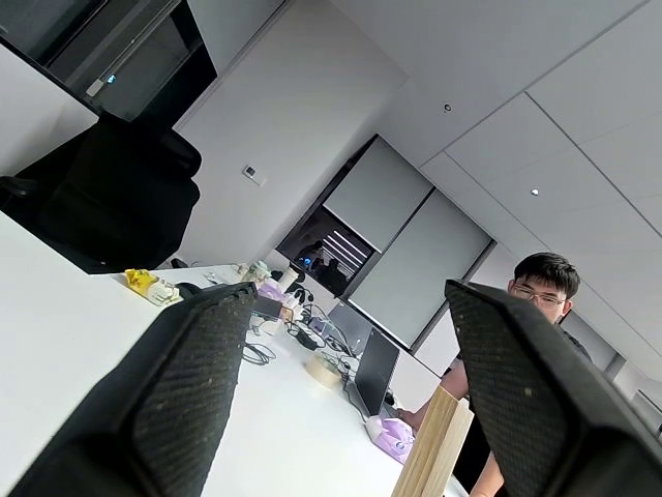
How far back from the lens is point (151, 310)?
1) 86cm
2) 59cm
2
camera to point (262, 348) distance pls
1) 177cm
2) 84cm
2
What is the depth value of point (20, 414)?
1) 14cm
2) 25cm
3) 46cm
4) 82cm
2
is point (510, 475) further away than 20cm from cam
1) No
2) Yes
1
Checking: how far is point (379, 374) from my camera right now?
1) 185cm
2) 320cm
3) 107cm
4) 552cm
3
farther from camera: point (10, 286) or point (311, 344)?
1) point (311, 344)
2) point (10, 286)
1
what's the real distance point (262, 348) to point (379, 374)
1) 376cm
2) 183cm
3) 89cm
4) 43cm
4
